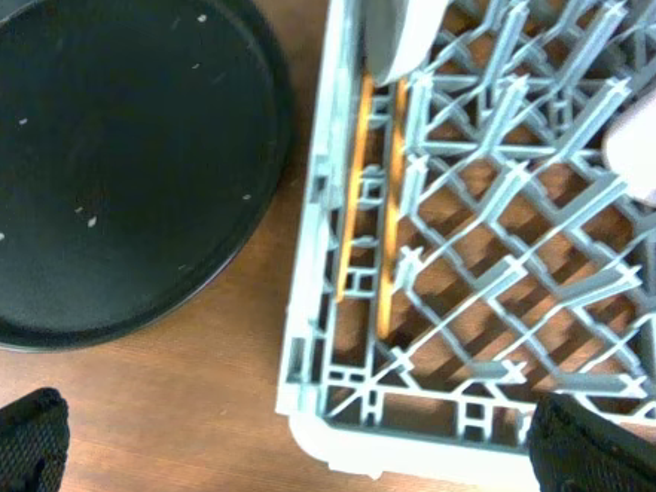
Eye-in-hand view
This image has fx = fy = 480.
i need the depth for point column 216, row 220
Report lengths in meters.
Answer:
It's roughly 0.370 m from the lens.
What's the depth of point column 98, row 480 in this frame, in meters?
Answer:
Approximately 0.332 m.
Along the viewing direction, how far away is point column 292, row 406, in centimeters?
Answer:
Roughly 27.6 cm.
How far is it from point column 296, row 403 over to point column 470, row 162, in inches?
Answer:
The distance is about 8.5 in.
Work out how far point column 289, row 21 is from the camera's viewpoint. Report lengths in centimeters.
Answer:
That's 41.8 cm.
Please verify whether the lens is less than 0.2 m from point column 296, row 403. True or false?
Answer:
False
